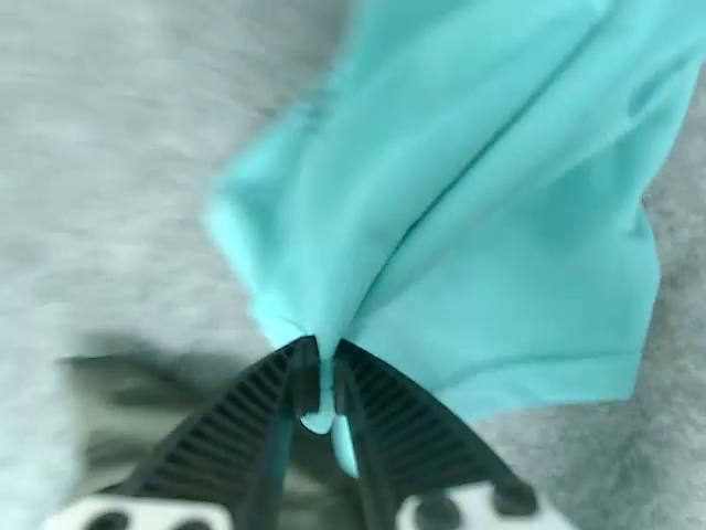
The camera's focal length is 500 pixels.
(1) Give the depth of the point at x=617, y=213 relative to the camera.
A) 7 inches B) 31 inches C) 15 inches
Solution: A)
(2) What's the depth to the point at x=120, y=342?
A) 86 inches B) 20 inches C) 42 inches D) 10 inches
Solution: D)
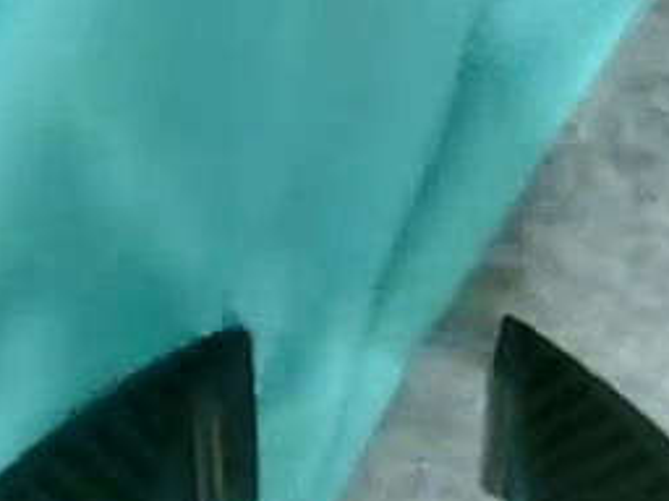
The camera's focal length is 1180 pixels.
(3) Give the depth of the point at x=539, y=317 relative to the camera.
A) 5 inches B) 10 inches C) 19 inches
Solution: A)
(4) What's the depth to the point at x=278, y=87? A rough figure will do.
Solution: 4 inches.
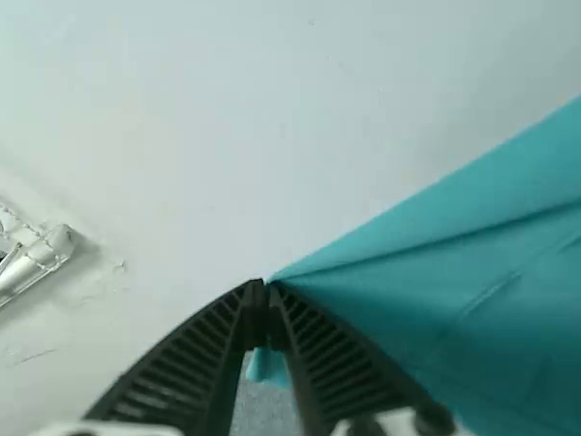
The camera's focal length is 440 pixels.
(5) Give the depth of the point at x=189, y=396 relative to the camera. A rough figure will do.
Solution: 3 inches.
(6) What's the depth to the point at x=27, y=92?
A) 25 inches B) 17 inches
Solution: B)
